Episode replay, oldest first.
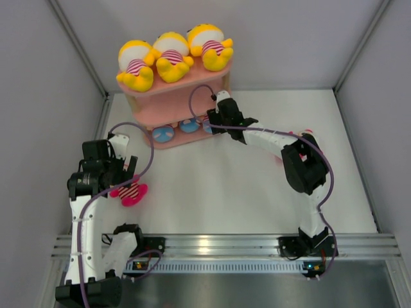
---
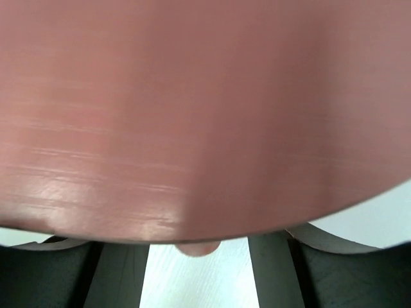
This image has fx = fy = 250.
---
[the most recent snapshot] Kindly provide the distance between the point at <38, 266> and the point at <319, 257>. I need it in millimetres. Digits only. 57
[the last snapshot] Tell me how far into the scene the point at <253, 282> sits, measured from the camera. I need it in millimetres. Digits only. 224
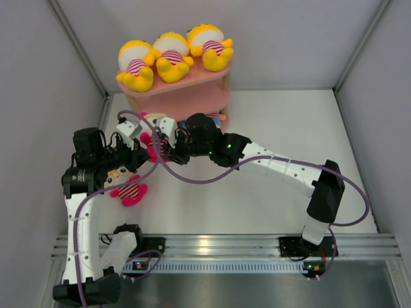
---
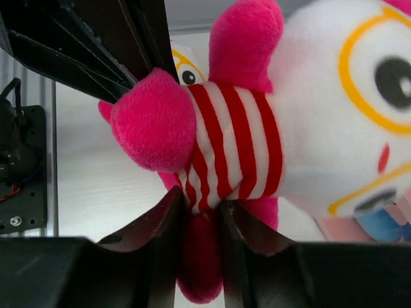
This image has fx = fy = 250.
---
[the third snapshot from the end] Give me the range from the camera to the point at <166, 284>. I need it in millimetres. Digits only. 227
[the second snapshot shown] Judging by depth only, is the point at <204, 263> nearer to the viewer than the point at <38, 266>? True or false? False.
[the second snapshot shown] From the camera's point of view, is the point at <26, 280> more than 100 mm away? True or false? False.
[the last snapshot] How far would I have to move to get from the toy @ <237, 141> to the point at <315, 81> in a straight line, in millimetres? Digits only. 41
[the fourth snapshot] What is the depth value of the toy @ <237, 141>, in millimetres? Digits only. 103
